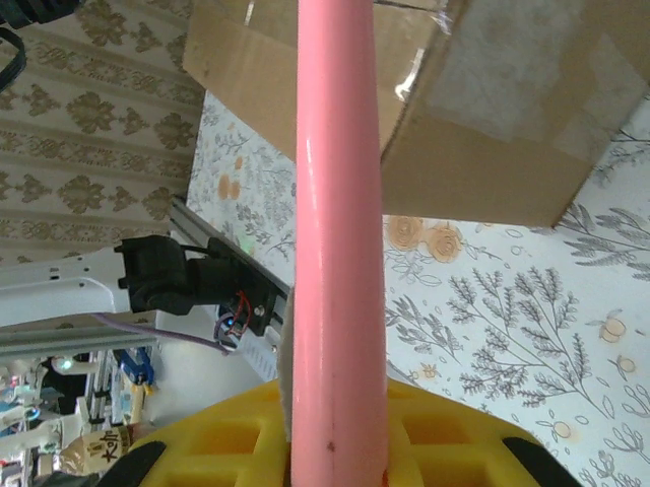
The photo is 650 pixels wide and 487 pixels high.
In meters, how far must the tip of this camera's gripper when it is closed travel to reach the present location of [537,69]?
0.14

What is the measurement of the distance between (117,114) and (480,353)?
2.269ft

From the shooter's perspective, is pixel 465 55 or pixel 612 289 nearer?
pixel 465 55

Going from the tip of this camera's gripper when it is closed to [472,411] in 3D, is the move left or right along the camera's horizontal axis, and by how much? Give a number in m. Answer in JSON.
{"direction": "right", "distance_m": 0.026}

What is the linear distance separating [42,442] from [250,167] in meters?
1.13

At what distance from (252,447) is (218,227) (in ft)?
1.87

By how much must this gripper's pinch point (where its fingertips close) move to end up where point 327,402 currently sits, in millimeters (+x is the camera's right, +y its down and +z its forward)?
(-1, -14, -41)

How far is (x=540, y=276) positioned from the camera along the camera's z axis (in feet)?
0.81

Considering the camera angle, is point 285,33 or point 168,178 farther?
point 168,178

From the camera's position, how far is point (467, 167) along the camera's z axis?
161mm

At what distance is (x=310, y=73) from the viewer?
62 mm

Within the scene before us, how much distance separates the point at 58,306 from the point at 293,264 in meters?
0.25

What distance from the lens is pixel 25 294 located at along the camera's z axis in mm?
388

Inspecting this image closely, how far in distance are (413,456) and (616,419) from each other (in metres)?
0.22

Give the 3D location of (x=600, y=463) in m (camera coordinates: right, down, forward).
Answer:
(0.152, 0.123, 0.218)

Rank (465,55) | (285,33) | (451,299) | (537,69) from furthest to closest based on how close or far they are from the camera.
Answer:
(451,299) → (285,33) → (537,69) → (465,55)

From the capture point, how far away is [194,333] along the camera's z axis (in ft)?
2.21

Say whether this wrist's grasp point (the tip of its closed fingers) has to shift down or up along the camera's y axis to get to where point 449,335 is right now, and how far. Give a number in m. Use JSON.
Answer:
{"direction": "down", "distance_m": 0.033}

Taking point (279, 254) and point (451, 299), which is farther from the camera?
point (279, 254)

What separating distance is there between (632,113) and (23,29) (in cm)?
75.1

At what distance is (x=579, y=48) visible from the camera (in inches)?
6.12

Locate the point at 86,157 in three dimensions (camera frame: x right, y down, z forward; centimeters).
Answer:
(-41.4, -14.7, 67.5)

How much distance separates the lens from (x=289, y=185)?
471mm

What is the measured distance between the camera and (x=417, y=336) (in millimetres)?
318

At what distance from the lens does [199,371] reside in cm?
64.3

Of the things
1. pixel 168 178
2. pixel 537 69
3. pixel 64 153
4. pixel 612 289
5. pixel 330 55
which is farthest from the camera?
pixel 168 178

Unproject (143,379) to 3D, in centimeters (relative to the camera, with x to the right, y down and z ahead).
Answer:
(-37.9, 28.2, 81.0)
